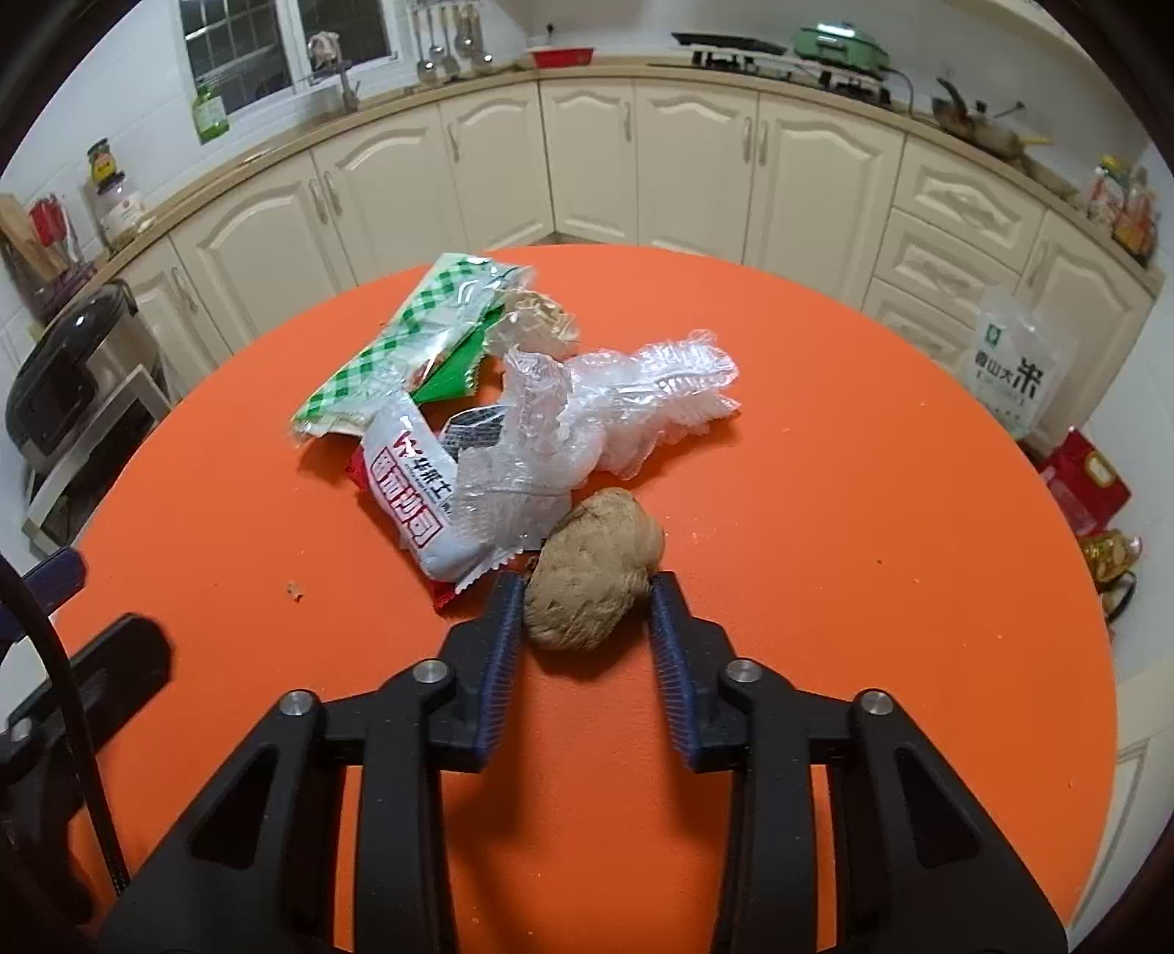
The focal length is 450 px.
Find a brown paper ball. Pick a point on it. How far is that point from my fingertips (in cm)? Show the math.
Where the fingertips would meet: at (585, 600), depth ≈ 12.9 cm
Brown paper ball: at (596, 561), depth ≈ 11.6 cm
Forward = object depth - fingertip depth = 11.6 - 12.9 = -1.3 cm
Right of the fingertips ≈ 0.3 cm
Down from the fingertips ≈ -1.4 cm
Total distance = √(forward² + right² + down²) = √((-1.3)² + 0.3² + (-1.4)²) = 1.9 cm
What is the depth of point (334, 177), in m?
0.933
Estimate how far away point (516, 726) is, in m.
0.112
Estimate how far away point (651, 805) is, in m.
0.096
